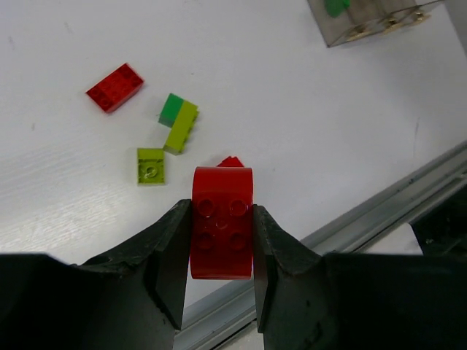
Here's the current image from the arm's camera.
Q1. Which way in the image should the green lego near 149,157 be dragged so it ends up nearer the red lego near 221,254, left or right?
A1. right

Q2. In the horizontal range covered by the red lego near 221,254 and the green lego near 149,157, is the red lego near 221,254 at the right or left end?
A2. right

